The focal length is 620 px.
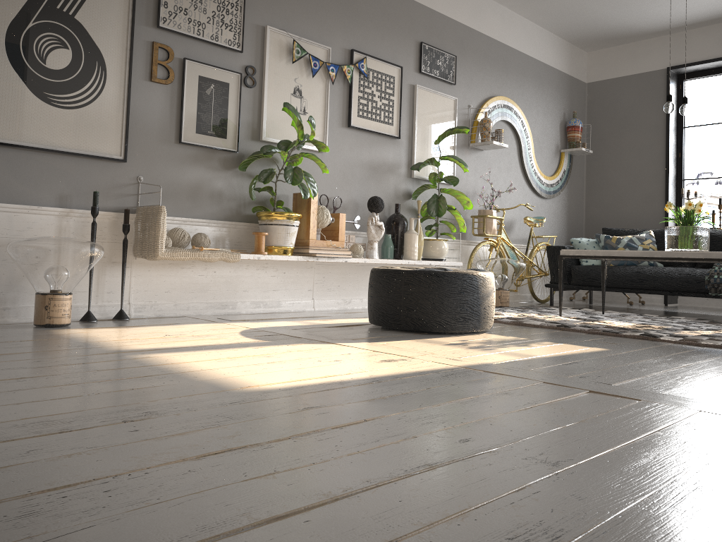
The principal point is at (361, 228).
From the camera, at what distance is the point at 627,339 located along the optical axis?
133 inches

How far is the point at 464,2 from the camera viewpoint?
19.3 ft

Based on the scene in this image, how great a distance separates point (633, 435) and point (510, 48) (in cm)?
557

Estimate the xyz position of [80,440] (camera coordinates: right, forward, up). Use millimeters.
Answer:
(-562, 1251, -426)

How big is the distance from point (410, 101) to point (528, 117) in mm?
1904

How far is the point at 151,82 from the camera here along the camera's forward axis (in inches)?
146

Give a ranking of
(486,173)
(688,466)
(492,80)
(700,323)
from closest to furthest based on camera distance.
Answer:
(688,466), (700,323), (486,173), (492,80)

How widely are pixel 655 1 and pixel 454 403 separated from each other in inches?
228

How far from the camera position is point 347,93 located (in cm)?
481

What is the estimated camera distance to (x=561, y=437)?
4.61 ft

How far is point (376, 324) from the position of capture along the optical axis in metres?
3.48

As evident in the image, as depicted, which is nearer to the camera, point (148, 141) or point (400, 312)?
point (400, 312)

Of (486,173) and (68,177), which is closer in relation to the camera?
(68,177)

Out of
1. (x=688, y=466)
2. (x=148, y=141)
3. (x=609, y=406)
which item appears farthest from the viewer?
(x=148, y=141)

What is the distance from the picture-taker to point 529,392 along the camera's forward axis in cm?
188

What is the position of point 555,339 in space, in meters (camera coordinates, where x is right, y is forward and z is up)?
(1.02, 3.27, -0.58)

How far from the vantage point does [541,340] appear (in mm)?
3214

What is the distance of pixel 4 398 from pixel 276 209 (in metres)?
2.83

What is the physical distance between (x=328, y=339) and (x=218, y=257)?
106cm

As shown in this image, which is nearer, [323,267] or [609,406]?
[609,406]

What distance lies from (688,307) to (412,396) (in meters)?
5.91

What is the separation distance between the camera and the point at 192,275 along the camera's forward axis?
3.87 m

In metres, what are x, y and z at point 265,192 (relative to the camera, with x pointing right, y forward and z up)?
(-0.65, 4.26, 0.25)
